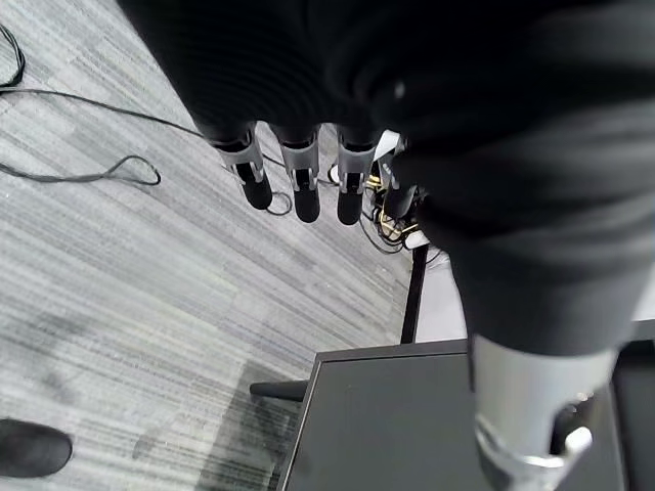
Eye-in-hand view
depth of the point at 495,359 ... 0.07 m
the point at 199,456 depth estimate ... 0.54 m
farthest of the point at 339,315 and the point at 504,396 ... The point at 339,315
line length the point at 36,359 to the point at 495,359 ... 0.60 m
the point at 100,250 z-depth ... 0.53 m
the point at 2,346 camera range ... 0.42 m
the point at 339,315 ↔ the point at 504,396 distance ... 0.78 m
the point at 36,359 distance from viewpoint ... 0.44 m
